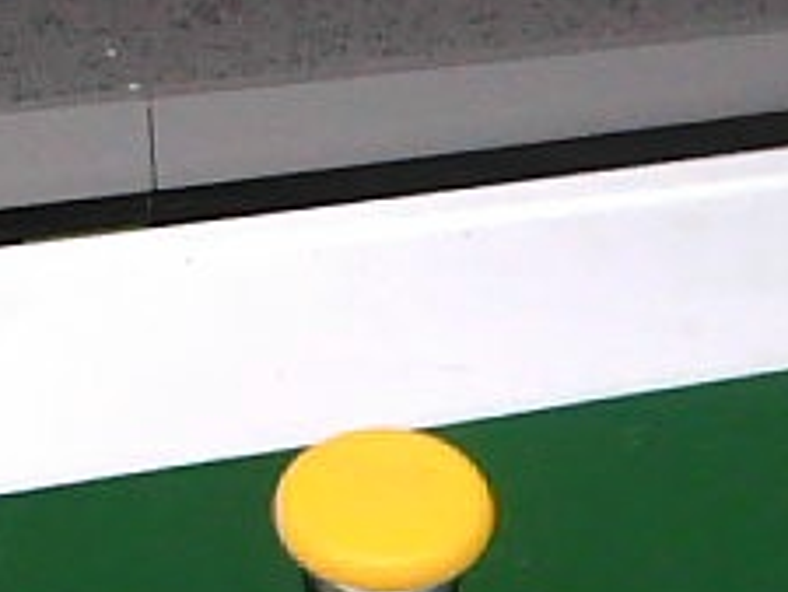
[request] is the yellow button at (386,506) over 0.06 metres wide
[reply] no
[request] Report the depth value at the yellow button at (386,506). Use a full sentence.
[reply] The depth of the yellow button at (386,506) is 0.300 metres.
